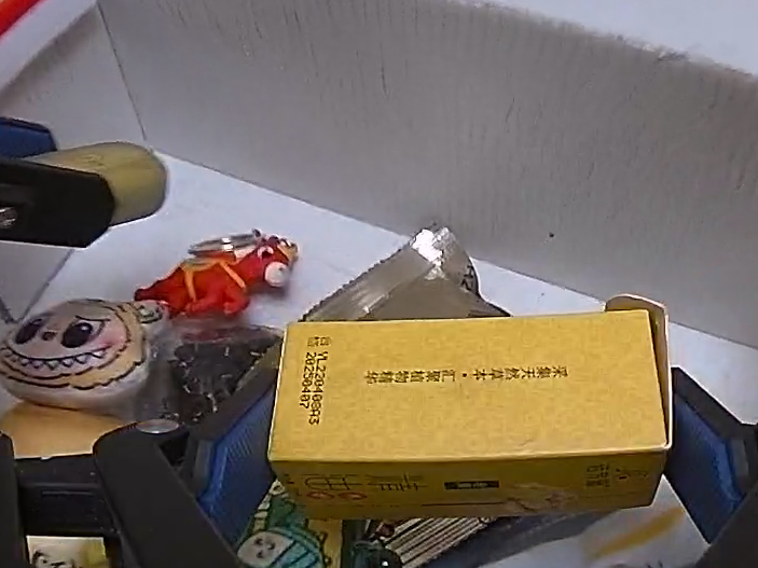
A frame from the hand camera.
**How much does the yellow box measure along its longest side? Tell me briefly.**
The actual length of the yellow box is close to 6.3 cm.

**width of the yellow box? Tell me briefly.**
The width of the yellow box is 3.3 cm.

